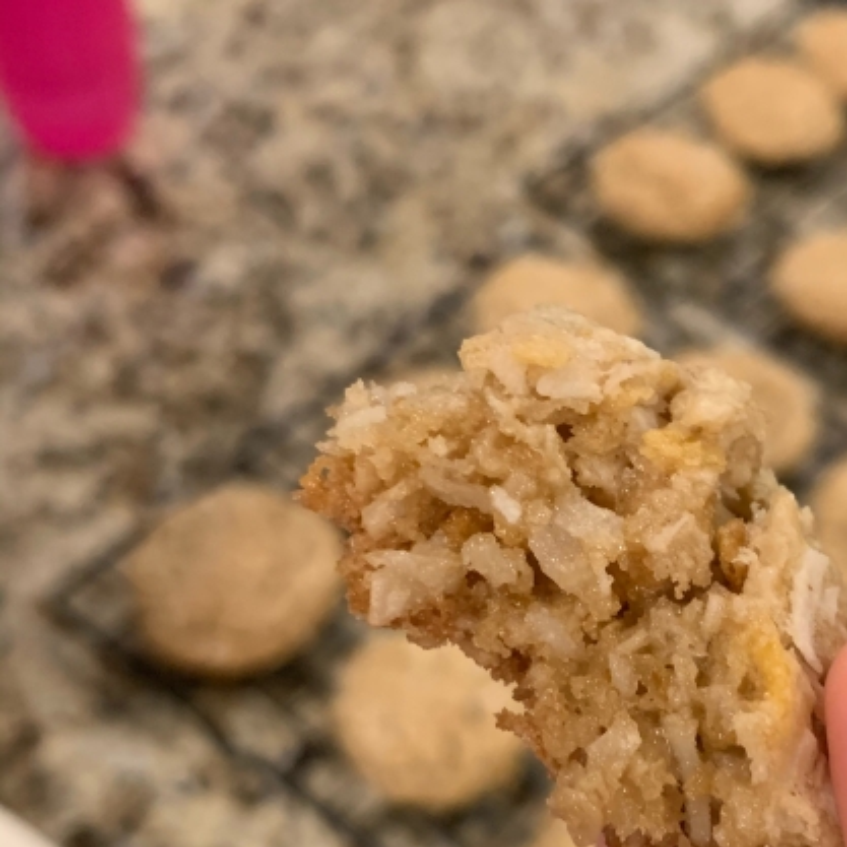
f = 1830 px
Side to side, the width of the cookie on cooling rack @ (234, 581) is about five centimetres.
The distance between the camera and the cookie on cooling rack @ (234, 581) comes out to forty-five centimetres.
